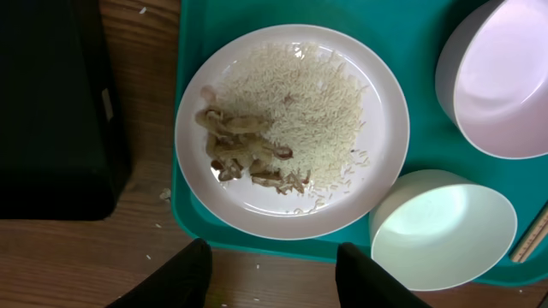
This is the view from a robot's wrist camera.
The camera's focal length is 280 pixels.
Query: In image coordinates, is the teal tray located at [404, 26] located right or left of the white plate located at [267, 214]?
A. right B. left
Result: A
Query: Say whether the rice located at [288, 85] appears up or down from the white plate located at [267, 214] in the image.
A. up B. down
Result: A
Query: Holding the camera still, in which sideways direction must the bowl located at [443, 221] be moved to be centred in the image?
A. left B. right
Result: A
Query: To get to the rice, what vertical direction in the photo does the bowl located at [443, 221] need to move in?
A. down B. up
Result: B
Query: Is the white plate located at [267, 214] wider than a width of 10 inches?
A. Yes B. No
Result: B
